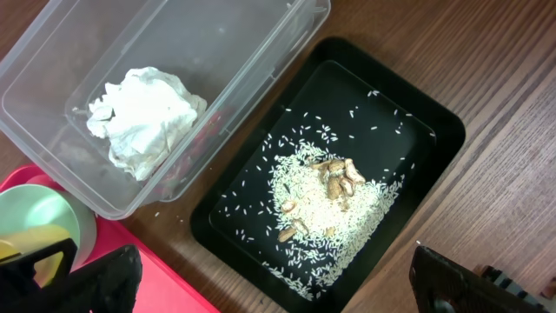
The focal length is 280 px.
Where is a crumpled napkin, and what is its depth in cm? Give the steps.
Location: (142, 113)
Endpoints: (108, 154), (174, 75)
Span in pixels = √((174 - 108)² + (154 - 75)²) = 103 px
Actual span ≈ 11.8 cm
Distance = focal length × actual span / span in pixels = 280 × 11.8 / 103 = 32.1 cm
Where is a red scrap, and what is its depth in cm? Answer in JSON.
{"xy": [206, 130], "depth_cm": 27.0}
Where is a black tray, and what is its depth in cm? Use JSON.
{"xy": [434, 130], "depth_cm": 32.5}
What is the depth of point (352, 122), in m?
0.333
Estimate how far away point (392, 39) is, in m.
0.339
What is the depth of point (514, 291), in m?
0.302
